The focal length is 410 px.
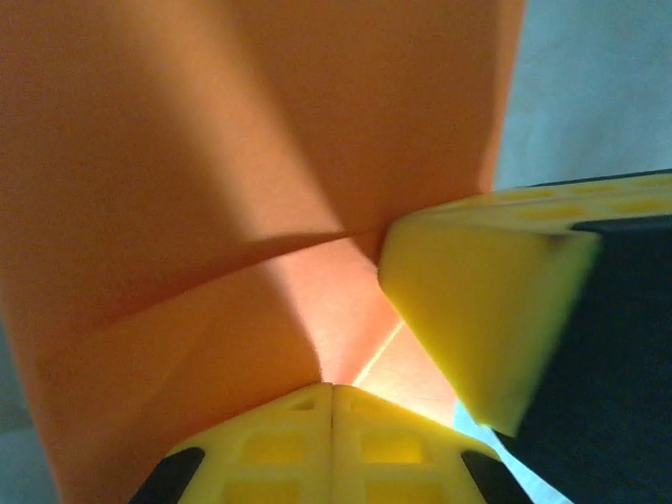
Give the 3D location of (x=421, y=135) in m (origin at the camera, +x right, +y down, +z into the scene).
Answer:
(0.019, -0.024, 0.083)

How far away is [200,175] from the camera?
61mm

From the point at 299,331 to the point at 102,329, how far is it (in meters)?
0.036

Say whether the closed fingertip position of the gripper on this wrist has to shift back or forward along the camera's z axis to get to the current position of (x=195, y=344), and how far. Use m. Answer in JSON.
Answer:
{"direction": "back", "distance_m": 0.023}

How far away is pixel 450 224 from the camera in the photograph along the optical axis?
0.069m

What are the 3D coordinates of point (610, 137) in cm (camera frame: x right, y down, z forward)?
(8.6, -3.6, 12.5)

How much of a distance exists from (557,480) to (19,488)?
8.1 cm

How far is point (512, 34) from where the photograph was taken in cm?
8.7

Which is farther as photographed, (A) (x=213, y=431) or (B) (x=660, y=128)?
(B) (x=660, y=128)

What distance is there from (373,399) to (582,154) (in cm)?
9.5

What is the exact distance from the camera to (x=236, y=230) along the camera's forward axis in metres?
0.068

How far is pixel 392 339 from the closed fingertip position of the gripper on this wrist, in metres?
0.021

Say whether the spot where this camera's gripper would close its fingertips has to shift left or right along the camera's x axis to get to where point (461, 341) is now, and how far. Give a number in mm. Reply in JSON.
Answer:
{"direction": "right", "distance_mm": 21}

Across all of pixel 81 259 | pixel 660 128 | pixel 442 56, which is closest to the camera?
pixel 81 259

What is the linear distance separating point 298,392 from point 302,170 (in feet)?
0.148

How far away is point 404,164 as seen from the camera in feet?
0.272

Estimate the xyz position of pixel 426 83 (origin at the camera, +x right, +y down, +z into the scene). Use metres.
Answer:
(0.019, -0.033, 0.079)

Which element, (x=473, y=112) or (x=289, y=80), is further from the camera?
(x=473, y=112)

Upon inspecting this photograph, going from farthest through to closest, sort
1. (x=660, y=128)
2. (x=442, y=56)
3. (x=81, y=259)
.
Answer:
(x=660, y=128) > (x=442, y=56) > (x=81, y=259)

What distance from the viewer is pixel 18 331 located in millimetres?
55

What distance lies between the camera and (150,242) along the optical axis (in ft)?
0.199

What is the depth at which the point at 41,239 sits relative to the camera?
0.174 ft

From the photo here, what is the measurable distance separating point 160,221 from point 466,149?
0.216 feet

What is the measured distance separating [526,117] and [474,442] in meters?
0.076

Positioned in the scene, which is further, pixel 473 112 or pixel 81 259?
pixel 473 112

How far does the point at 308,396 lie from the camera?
8.3 cm

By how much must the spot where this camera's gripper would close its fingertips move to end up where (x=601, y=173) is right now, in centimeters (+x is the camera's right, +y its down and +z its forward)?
(8.6, -6.0, 3.6)
